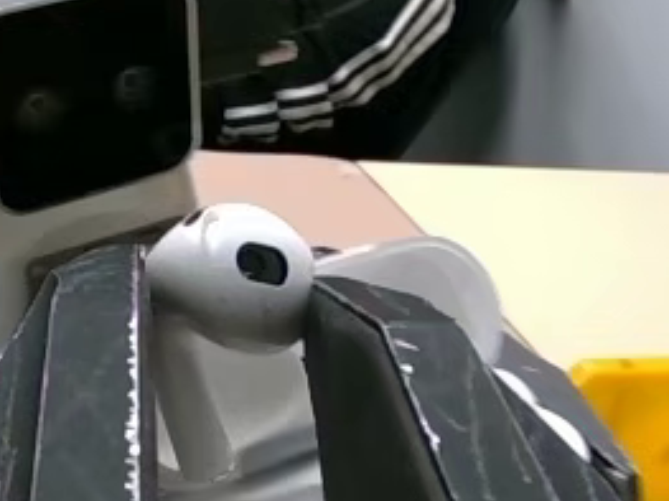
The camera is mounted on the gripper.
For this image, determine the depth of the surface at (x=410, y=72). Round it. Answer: 112 cm
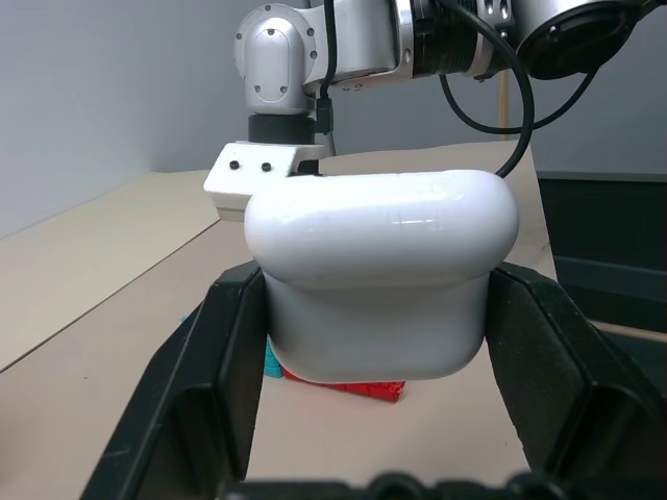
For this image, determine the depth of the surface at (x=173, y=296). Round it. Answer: 37 cm
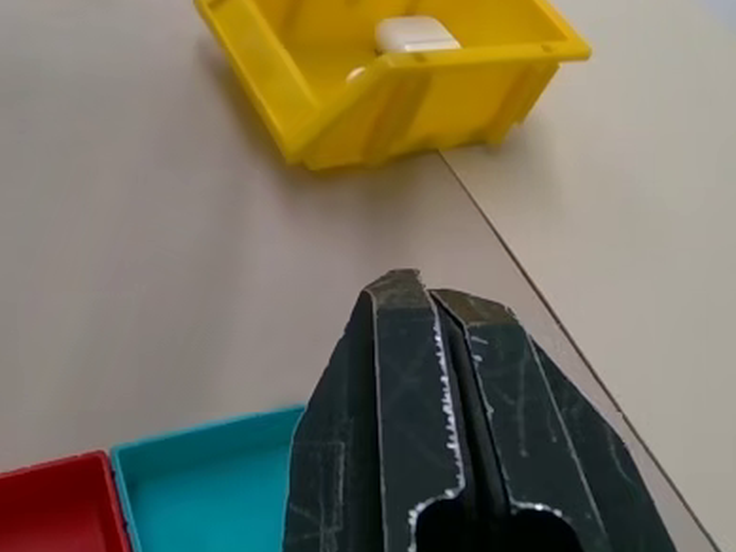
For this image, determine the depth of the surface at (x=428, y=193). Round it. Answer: 39 cm
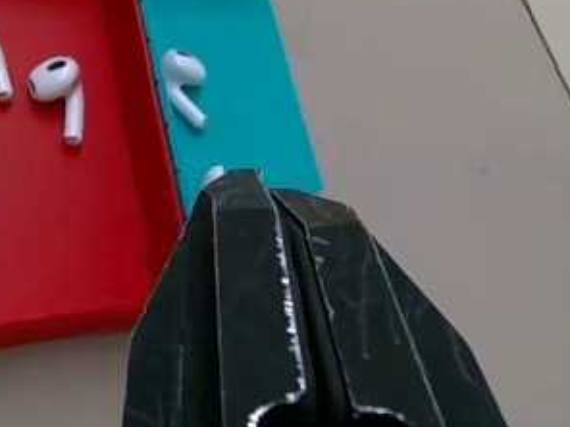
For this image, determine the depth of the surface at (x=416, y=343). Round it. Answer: 7 cm
